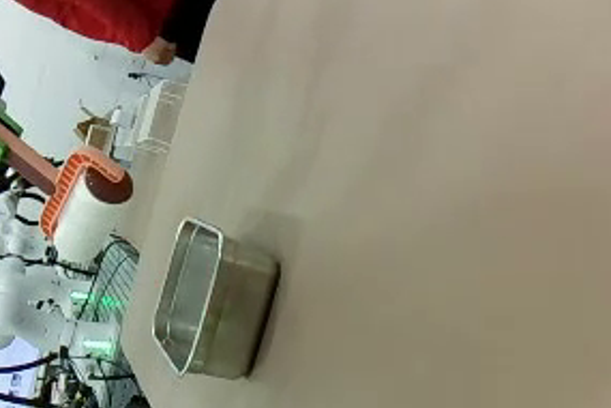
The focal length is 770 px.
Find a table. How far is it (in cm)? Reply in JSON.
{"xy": [549, 177], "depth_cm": 33.6}
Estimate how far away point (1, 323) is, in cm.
219.2
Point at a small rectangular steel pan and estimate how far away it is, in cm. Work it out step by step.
Position in the image: (219, 301)
Opposite edges: (197, 374), (232, 239)
Apparent span = √((232 − 197)² + (374 − 239)²) = 139 px
Actual span ≈ 11.3 cm
Depth = focal length × actual span ÷ apparent span = 770 × 11.3 ÷ 139 = 62.6 cm
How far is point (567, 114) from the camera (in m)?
0.332
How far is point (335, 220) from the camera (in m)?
0.564
